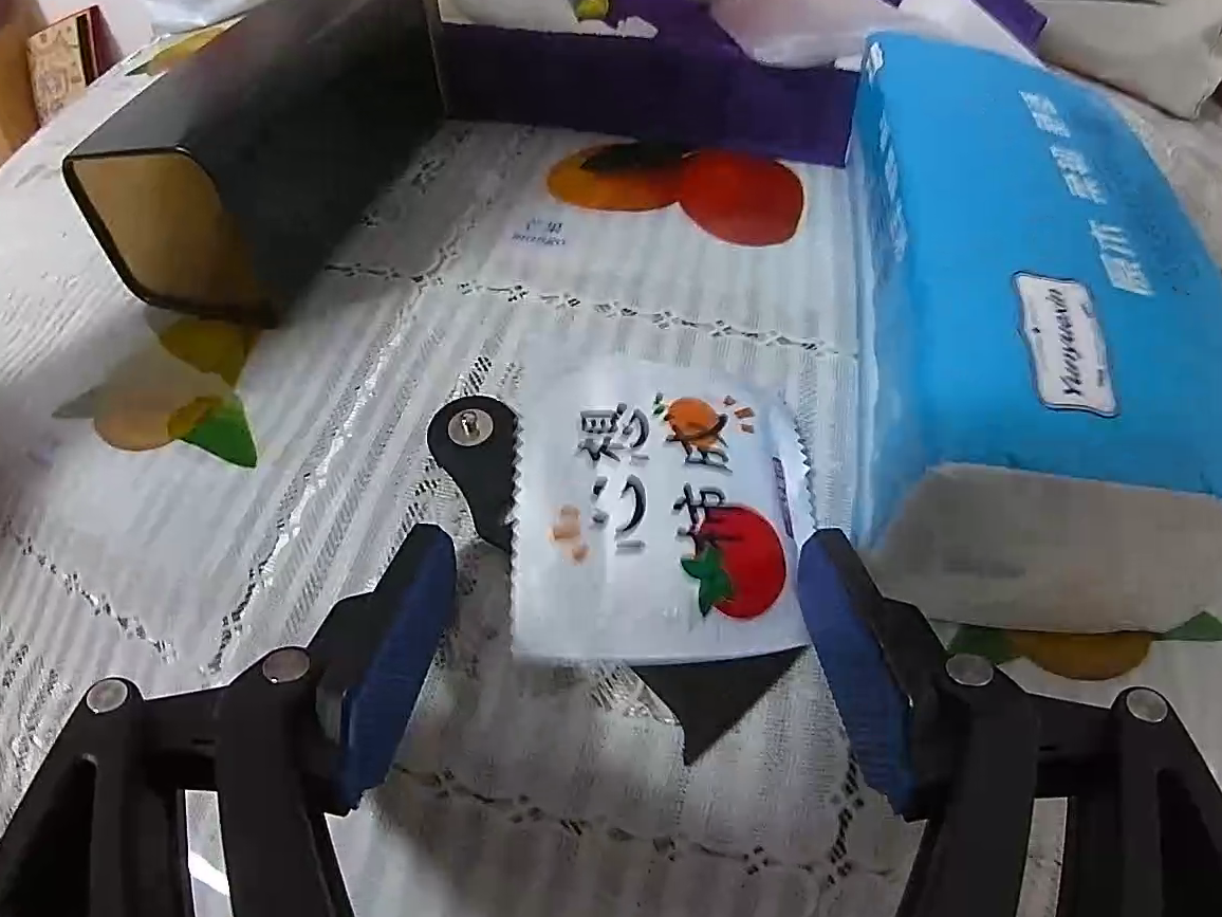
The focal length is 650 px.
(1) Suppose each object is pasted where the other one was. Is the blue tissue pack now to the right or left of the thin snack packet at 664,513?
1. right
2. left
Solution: 2
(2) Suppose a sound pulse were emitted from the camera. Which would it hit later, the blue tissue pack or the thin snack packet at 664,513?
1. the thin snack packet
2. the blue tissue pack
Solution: 1
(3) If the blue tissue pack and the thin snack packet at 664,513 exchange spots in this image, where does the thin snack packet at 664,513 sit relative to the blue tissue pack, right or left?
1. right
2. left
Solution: 1
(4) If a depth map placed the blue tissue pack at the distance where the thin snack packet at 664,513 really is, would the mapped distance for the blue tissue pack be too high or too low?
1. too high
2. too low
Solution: 1
